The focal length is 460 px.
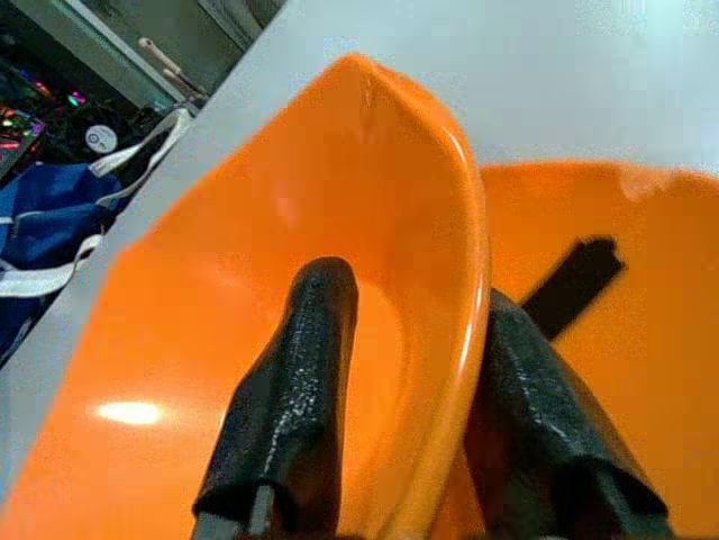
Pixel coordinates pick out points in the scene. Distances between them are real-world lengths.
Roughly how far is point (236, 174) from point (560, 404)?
6.72 inches

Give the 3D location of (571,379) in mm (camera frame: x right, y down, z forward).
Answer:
(30, 17, 65)

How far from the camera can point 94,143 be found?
78.5cm

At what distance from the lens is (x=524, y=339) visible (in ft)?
0.23

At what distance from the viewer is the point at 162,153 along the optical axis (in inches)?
25.59

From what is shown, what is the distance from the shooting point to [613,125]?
14.0 cm

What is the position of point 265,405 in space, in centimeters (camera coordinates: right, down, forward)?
(-1.3, 1.9, 6.1)

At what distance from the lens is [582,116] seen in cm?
15.1

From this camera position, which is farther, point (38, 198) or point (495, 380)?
point (38, 198)

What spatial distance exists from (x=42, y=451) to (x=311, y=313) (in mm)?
176

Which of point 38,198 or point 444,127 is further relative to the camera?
point 38,198

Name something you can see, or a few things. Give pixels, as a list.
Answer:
- bowl (282, 259)

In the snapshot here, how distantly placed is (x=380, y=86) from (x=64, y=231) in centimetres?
63.9

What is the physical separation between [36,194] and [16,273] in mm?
130

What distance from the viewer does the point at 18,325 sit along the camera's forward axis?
1.882ft

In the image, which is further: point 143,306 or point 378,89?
point 143,306

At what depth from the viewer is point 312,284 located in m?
0.08

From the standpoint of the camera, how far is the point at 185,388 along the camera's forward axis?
0.21m
